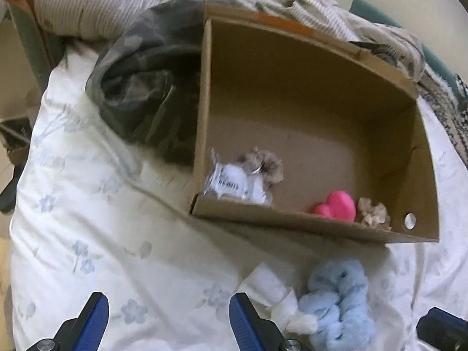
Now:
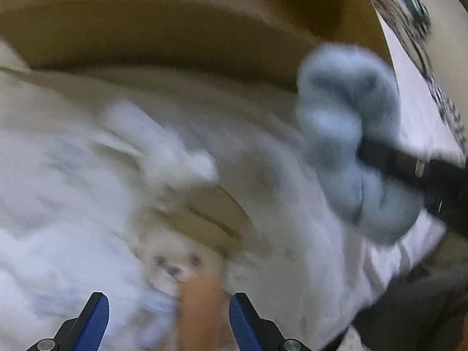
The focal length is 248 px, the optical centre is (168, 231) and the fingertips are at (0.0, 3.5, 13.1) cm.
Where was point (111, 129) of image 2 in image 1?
[253, 285]
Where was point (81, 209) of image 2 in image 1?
[225, 335]
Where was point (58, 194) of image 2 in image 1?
[209, 323]
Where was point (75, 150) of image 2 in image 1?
[226, 295]
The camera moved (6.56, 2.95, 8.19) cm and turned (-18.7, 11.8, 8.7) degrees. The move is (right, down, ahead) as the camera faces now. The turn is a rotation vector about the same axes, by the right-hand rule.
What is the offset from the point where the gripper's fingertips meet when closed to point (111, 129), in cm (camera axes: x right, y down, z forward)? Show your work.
Same point in image 1: (253, 285)
Lens distortion: too large to triangulate
Depth ≈ 13.6 cm
Right of the camera ≈ -3.4 cm
Down from the camera ≈ -6.1 cm
From the fingertips = (right, down, depth) - fingertips = (-3.4, -6.1, 13.6) - (0.0, 3.5, 13.1) = (-3.4, -9.6, 0.5) cm
Between the fingers? no
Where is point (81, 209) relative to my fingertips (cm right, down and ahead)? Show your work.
Same point in image 1: (225, 335)
Lens distortion: too large to triangulate
Depth ≈ 14.1 cm
Right of the camera ≈ -5.2 cm
Down from the camera ≈ -1.3 cm
From the fingertips = (right, down, depth) - fingertips = (-5.2, -1.3, 14.1) - (0.0, 3.5, 13.1) = (-5.2, -4.8, 1.0) cm
Between the fingers? no
